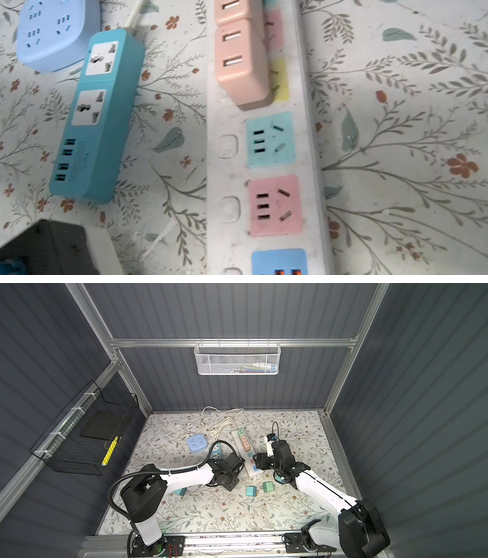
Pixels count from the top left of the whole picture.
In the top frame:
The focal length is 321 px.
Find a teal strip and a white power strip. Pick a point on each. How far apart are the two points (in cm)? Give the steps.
Teal strip: at (101, 114), depth ≈ 29.2 cm
White power strip: at (264, 153), depth ≈ 21.9 cm
Difference across the image ≈ 14.2 cm
Depth difference = 29.2 − 21.9 = 7.3 cm
Distance = √(difference across the image² + depth difference²) = √(14.2² + 7.3²) = 16.0 cm
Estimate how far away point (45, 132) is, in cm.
36.2
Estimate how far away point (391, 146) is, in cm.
21.7
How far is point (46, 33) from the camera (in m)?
0.365
